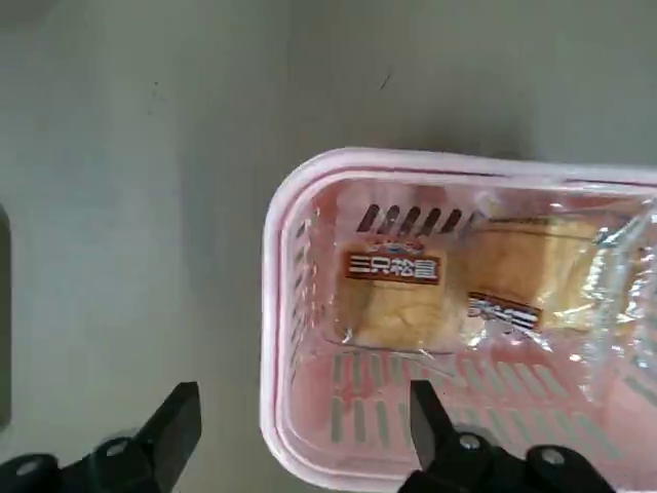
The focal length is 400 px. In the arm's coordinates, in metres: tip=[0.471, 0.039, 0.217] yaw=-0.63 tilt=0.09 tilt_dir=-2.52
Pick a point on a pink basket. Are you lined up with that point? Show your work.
Pink basket: at (334, 400)
Going straight down, the gripper lands at: (323, 286)
Error right in the image ≈ 0.007 m
Error up in the image ≈ -0.089 m
Image right, in the arm's axes = (cos(yaw), sin(yaw)) = (cos(-0.63), sin(-0.63)) = (0.808, -0.589)
Image up, in the arm's axes = (-sin(yaw), cos(yaw)) = (0.589, 0.808)
Move = error right · image right + error up · image up = 0.007 · (0.808, -0.589) + (-0.089) · (0.589, 0.808) = (-0.047, -0.076) m
Target = tip + move = (0.471, 0.039) + (-0.047, -0.076) = (0.424, -0.037) m
Distance to move = √((-0.047)² + (-0.076)²) = 0.089 m
Lined up (within 0.02 m)? 0.089 ≥ 0.02, so no
